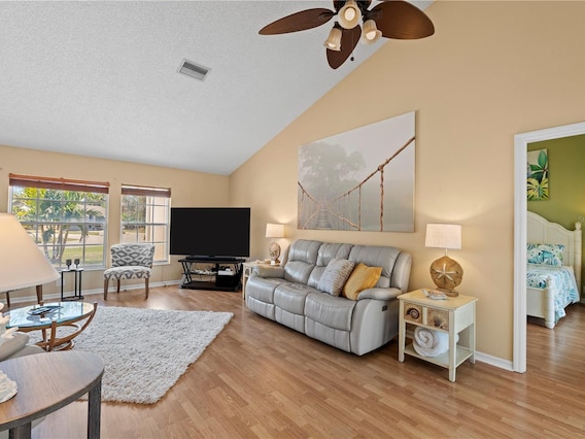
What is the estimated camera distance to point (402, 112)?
141 inches

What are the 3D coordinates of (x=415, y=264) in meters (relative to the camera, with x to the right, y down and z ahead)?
(1.40, 0.51, 3.41)

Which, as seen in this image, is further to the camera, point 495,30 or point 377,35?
point 495,30

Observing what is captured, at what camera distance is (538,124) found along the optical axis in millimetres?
2624

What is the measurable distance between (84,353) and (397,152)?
11.4ft

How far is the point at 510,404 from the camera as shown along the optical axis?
2.19 m

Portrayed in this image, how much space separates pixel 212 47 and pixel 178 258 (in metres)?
4.30

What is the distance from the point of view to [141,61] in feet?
10.6

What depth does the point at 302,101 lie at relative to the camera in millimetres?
4564

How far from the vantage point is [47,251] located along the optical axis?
4.82 metres

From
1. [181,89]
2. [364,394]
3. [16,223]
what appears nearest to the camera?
[16,223]

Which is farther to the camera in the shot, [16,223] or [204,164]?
[204,164]

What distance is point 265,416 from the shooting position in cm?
200

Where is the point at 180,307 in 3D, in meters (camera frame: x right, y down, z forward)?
(-1.69, 1.32, 4.41)

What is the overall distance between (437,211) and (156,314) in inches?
148

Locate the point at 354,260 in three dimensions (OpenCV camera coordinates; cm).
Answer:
(76, 50, 365)

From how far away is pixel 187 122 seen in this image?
4511 millimetres

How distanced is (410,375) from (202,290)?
13.1 feet

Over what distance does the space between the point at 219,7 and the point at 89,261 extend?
466cm

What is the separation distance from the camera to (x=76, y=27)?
2.72m

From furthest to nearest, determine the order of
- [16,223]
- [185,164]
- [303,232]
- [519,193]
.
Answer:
[185,164], [303,232], [519,193], [16,223]

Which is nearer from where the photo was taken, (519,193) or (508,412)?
(508,412)

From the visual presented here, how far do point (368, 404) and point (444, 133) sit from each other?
2709 millimetres
